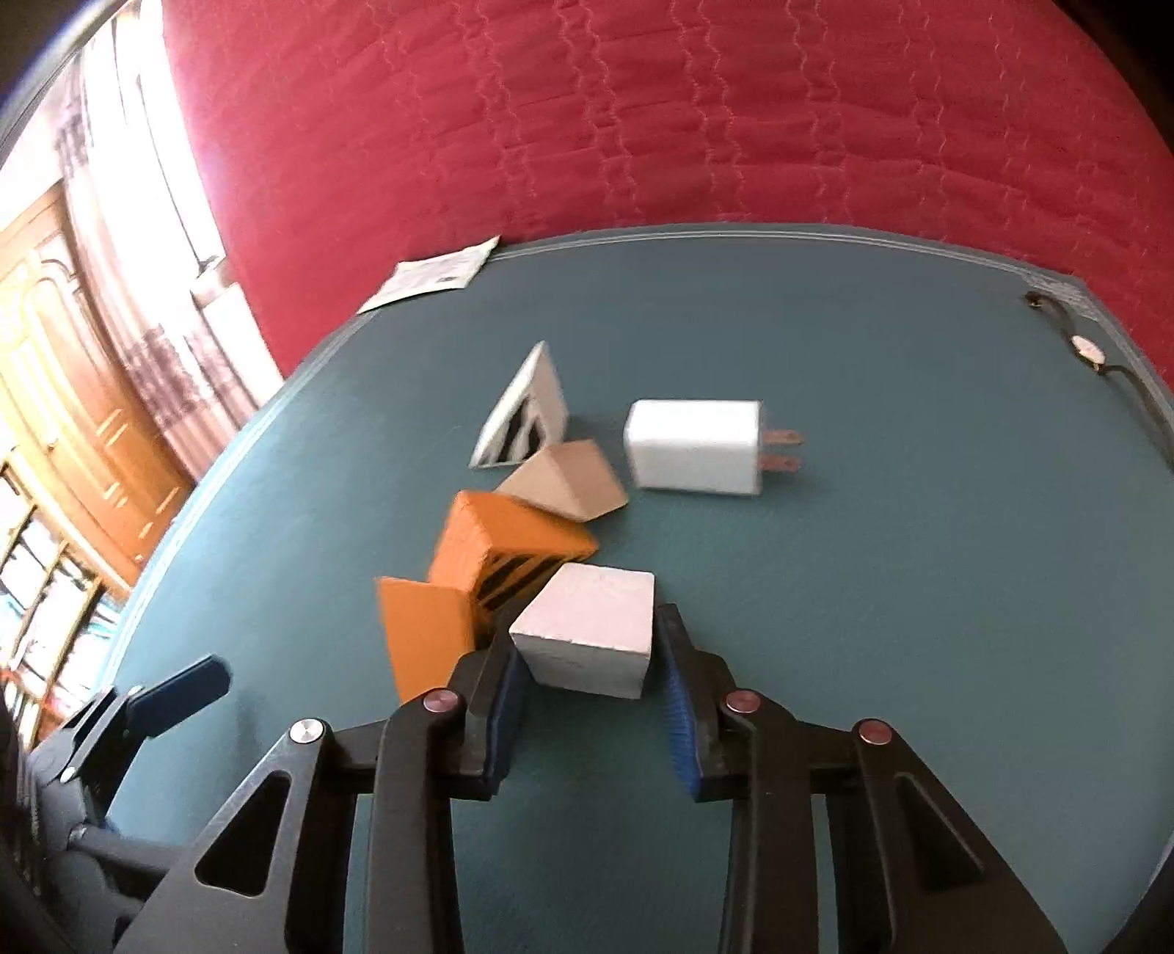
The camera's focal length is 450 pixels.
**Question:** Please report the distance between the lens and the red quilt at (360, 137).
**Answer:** Its depth is about 0.351 m.

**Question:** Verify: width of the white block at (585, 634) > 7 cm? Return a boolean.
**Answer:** false

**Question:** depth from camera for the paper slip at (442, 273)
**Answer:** It's about 0.400 m away.

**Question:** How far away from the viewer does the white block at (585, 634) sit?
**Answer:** Approximately 0.101 m.

